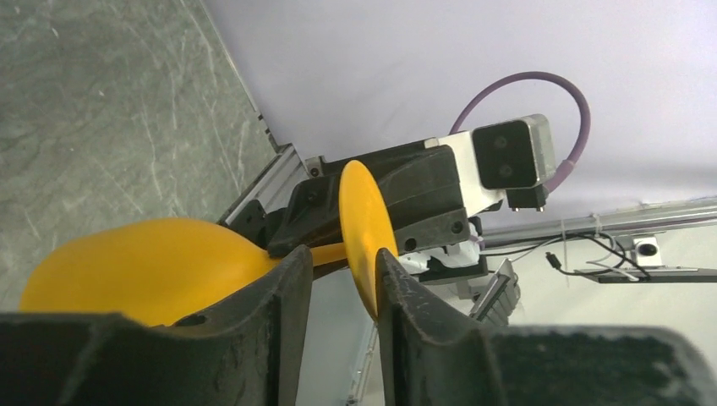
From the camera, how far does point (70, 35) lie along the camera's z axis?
0.39 m

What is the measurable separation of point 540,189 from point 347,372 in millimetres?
726

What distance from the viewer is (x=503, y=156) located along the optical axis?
9.14 inches

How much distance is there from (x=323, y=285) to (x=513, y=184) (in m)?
0.62

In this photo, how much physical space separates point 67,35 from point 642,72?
75.3cm

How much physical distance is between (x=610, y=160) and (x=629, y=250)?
0.18 m

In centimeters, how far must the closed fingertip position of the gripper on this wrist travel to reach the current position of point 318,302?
64.9

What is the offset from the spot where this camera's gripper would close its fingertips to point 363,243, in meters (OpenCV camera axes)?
(0.009, -0.003, -0.007)

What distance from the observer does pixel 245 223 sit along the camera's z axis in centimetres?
57.5

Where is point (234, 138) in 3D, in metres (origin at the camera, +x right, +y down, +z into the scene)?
(-0.205, -0.111, 0.607)

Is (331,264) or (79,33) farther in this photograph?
(79,33)

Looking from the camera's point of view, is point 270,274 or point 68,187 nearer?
point 270,274

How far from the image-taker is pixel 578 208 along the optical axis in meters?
0.69

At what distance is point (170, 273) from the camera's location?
16.0 centimetres

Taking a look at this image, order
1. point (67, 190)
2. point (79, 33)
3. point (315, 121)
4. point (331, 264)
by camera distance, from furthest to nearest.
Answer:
1. point (315, 121)
2. point (79, 33)
3. point (67, 190)
4. point (331, 264)

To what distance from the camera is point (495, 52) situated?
22.51 inches

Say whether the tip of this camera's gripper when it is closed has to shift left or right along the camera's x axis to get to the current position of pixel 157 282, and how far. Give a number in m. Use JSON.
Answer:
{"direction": "left", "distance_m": 0.081}

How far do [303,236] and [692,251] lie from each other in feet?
2.58

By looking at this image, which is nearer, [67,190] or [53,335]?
[53,335]

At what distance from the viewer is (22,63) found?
0.34 metres

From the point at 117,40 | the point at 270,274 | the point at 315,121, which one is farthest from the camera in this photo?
the point at 315,121

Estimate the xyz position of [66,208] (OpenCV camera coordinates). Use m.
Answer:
(-0.286, 0.003, 0.354)

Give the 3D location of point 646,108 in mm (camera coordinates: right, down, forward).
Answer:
(454, -152, 566)

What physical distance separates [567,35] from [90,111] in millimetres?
638

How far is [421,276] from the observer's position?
59.6 cm

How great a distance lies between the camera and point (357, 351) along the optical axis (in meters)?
0.89

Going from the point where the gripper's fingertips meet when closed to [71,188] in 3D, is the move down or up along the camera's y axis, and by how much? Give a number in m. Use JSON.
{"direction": "up", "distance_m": 0.035}
